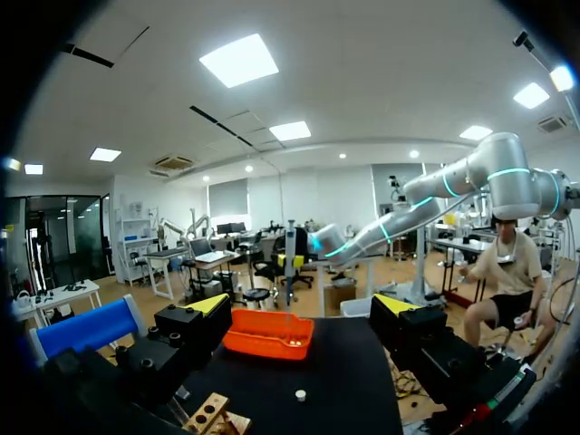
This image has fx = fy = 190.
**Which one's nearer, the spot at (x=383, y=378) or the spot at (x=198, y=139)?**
spot at (x=383, y=378)

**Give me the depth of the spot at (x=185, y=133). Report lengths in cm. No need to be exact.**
238

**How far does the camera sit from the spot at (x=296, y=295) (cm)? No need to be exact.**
273

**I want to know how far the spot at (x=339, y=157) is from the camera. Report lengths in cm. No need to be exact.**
431

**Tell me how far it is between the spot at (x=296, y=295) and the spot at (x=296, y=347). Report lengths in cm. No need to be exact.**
239

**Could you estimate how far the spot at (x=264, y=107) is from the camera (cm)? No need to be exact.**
215

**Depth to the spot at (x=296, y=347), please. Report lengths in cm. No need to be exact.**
44

